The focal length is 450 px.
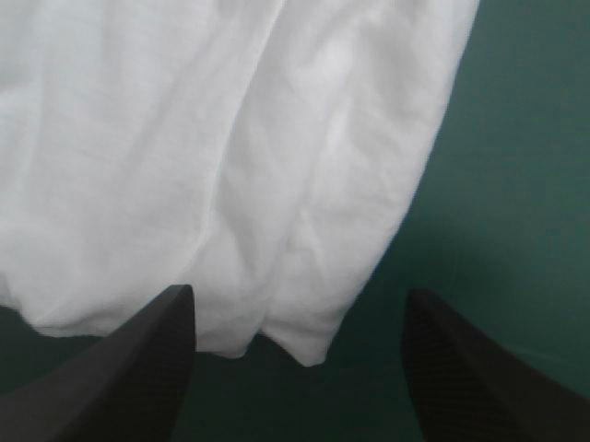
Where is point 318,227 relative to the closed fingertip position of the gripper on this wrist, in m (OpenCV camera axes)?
(0.006, -0.023, 0.020)

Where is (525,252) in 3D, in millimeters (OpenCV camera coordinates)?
(72, 17, 143)

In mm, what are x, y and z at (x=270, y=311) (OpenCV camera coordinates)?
(-7, 36, 145)

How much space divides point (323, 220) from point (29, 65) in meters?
0.112

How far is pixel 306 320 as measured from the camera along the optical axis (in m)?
0.143

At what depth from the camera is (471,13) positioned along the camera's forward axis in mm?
130

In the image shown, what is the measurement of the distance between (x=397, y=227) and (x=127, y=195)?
0.293ft

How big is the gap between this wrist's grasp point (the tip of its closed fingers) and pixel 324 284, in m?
0.020

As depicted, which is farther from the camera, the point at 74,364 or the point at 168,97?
the point at 168,97

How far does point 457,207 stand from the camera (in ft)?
0.474

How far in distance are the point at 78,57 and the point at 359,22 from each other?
0.093 m

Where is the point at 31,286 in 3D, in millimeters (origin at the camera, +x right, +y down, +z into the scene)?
(-87, 29, 153)

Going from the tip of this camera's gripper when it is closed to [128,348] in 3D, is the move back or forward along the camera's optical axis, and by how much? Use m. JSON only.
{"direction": "back", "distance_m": 0.036}

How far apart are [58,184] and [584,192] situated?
170mm

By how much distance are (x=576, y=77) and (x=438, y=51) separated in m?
0.045

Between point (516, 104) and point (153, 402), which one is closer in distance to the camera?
point (153, 402)

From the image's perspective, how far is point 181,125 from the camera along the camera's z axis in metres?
0.150

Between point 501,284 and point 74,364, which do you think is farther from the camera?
point 501,284

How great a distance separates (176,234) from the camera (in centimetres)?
15.3

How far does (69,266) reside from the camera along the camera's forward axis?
154mm

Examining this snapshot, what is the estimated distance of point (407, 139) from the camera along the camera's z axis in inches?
5.30

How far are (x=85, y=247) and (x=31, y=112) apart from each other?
1.95 inches

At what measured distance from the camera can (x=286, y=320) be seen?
144mm

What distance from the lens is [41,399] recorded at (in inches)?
2.71

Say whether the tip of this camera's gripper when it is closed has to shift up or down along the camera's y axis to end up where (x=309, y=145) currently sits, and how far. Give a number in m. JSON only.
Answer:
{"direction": "up", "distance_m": 0.049}
